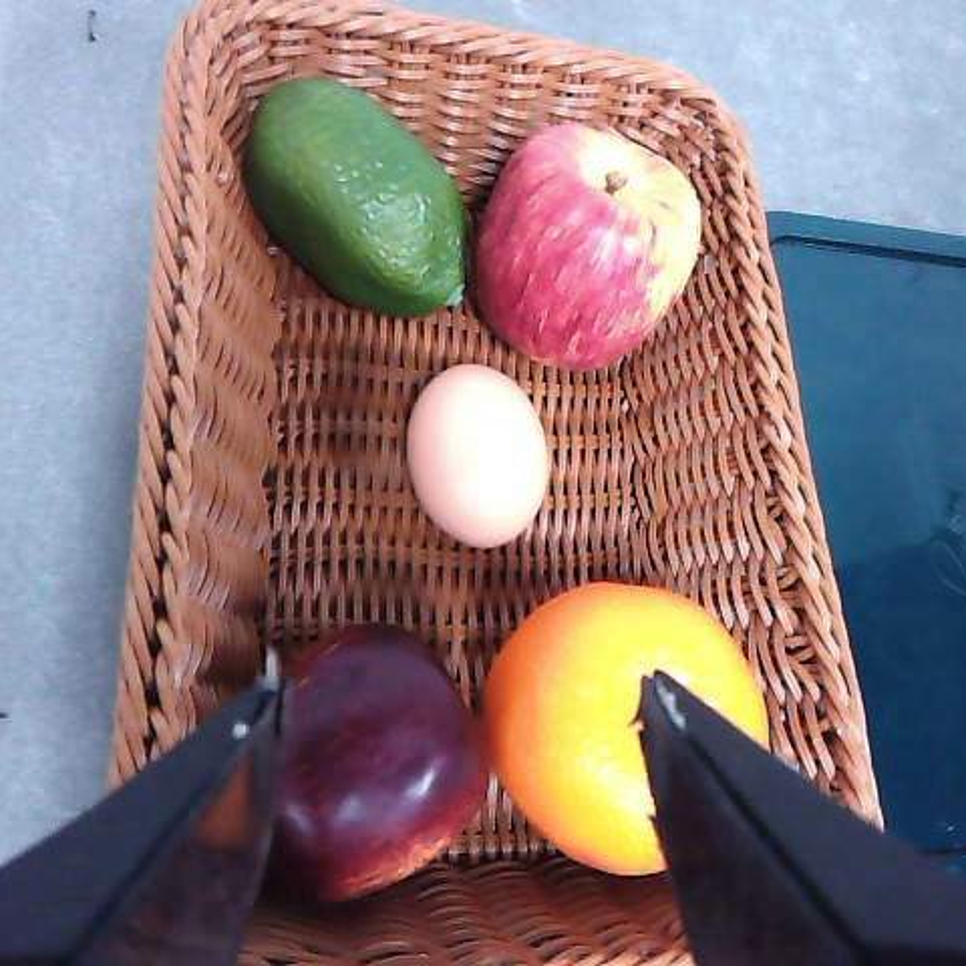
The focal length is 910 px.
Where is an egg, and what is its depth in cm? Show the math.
Position in the image: (475, 437)
Endpoints: (477, 365), (477, 546)
Apparent size = 546 − 365 = 181 px
Physical size ≈ 5.8 cm
Depth = focal length × physical size ÷ apparent size = 910 × 5.8 ÷ 181 = 29.2 cm
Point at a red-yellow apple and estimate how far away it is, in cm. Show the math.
Position in the image: (592, 220)
Endpoints: (529, 355), (635, 144)
Apparent size = √((635 − 529)² + (355 − 144)²) = 236 px
Physical size ≈ 7.6 cm
Depth = focal length × physical size ÷ apparent size = 910 × 7.6 ÷ 236 = 29.3 cm
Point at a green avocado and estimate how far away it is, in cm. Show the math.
Position in the image: (351, 192)
Endpoints: (260, 107), (459, 298)
Apparent size = √((459 − 260)² + (298 − 107)²) = 276 px
Physical size ≈ 8.5 cm
Depth = focal length × physical size ÷ apparent size = 910 × 8.5 ÷ 276 = 28.0 cm
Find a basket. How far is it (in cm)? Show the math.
Position in the image: (282, 532)
Endpoints: (146, 385), (799, 420)
Apparent size = √((799 − 146)² + (420 − 385)²) = 654 px
Physical size ≈ 19.7 cm
Depth = focal length × physical size ÷ apparent size = 910 × 19.7 ÷ 654 = 27.4 cm
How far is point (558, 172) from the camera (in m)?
0.279
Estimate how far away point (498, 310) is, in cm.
30.6
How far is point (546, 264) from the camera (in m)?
0.281
